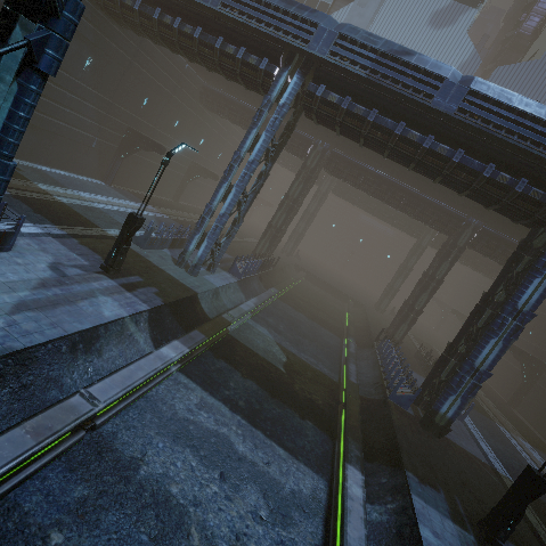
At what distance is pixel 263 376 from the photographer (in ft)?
51.2

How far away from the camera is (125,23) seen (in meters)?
19.6

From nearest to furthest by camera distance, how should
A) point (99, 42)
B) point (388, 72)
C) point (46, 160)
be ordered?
point (388, 72) → point (99, 42) → point (46, 160)

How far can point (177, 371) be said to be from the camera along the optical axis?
12335 millimetres

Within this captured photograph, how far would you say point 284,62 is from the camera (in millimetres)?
17030

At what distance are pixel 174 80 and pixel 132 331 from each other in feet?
84.1

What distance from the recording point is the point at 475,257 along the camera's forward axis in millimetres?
43823

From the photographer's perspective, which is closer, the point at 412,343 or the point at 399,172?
the point at 399,172

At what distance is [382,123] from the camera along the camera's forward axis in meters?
16.4

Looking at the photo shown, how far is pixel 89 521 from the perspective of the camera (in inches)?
258

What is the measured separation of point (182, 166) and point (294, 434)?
3232 centimetres

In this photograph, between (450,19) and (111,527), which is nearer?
(111,527)

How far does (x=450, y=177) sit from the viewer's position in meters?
16.7

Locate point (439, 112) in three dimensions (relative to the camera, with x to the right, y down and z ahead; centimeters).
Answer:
(690, -675, 1547)

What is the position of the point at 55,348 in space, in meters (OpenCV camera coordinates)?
(-5.32, 1.82, 8.62)

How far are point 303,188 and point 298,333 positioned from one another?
14.1 meters

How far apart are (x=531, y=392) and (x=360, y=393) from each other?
24.2 metres

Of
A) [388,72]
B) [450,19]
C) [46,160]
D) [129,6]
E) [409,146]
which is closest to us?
[388,72]

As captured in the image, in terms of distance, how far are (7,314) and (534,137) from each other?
18.9 m

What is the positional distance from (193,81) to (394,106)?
22.4 meters

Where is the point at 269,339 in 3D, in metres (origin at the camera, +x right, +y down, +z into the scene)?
(-0.26, 3.55, 20.08)

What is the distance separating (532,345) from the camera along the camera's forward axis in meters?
38.1

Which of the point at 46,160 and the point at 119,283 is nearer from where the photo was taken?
the point at 119,283
